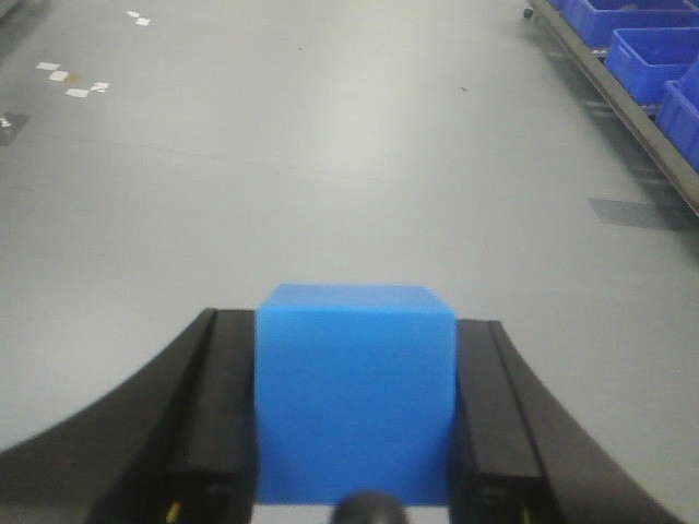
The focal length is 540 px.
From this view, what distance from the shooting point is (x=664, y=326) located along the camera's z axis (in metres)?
1.473

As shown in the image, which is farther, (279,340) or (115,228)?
(115,228)

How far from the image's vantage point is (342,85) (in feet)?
7.052

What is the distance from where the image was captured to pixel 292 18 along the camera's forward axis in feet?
8.326

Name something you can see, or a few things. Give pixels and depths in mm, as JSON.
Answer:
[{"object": "blue block", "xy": [356, 404], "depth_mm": 98}]

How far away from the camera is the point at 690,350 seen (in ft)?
4.684

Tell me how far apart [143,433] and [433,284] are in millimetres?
1413

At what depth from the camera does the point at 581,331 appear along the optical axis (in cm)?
141.7

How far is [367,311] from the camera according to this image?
94mm

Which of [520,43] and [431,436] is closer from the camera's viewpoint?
[431,436]

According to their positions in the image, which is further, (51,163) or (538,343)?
(51,163)

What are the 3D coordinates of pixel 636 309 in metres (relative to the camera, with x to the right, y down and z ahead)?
(0.837, 0.199, 1.505)

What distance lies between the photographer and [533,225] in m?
1.699

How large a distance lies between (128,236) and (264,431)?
1.421m

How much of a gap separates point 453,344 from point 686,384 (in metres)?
1.548

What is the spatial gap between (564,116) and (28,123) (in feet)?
6.490

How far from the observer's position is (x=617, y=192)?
1899 millimetres

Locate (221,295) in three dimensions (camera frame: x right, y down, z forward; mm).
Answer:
(-275, 141, 1325)
